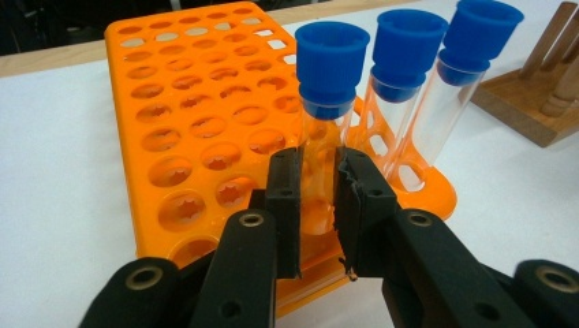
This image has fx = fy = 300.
Q1. Relative to the blue-capped test tube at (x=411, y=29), is the camera's pointing error a leftward one?
A1. yes

Q2. Which vertical rule-of-thirds line is the blue-capped test tube nearer to: left or right?
A2. right

